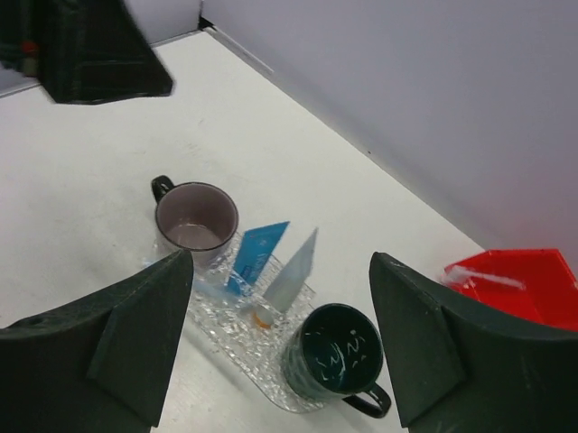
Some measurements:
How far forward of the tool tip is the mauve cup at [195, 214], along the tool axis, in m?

about 0.209 m

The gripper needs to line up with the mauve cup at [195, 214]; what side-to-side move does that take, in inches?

left: 4.4 in

